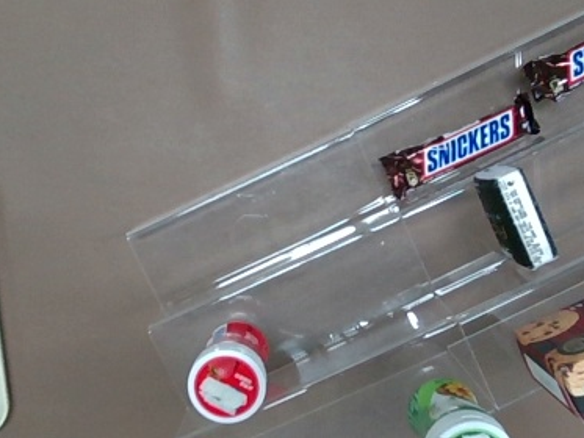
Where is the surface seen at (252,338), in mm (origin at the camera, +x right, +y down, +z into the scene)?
(-29, 90, 467)

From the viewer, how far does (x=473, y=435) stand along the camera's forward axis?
34.8cm

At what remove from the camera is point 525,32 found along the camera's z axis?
55.6 centimetres

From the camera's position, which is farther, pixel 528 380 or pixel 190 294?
pixel 190 294

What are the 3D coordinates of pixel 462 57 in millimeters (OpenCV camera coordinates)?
(153, -145, 558)

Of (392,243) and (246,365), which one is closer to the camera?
(246,365)

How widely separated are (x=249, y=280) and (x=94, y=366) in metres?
0.171

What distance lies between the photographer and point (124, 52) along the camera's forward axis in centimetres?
56.4

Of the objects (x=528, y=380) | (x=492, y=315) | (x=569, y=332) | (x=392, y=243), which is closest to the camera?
(x=569, y=332)

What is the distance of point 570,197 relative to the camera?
0.564 meters

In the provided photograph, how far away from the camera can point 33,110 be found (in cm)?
57.1

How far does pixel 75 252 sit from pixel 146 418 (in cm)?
17.2

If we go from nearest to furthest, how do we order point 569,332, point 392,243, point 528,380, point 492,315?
1. point 569,332
2. point 528,380
3. point 492,315
4. point 392,243

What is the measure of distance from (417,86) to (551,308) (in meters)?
0.230

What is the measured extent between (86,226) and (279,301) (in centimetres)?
19.1

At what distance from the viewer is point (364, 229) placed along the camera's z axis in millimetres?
567

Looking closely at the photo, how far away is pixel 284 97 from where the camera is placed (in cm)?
56.4

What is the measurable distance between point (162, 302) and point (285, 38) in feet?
0.877

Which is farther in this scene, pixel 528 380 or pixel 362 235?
pixel 362 235

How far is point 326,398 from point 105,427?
0.214 metres

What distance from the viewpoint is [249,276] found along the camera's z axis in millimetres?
570

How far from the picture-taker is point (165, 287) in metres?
0.578

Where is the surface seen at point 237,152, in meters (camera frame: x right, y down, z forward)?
(-0.050, -0.060, 0.568)
